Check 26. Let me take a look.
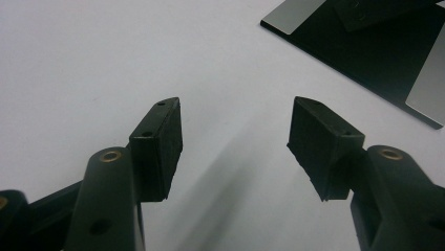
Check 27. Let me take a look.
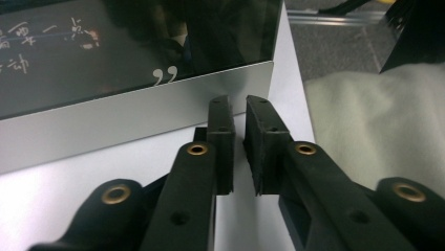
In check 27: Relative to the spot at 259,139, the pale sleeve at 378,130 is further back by 9 cm.
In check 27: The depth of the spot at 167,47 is 7 cm.
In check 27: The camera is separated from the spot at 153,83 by 8 cm.
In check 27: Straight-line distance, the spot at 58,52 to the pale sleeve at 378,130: 18 cm.
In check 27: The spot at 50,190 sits 10 cm from the camera.
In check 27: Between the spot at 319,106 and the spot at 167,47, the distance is 15 cm.
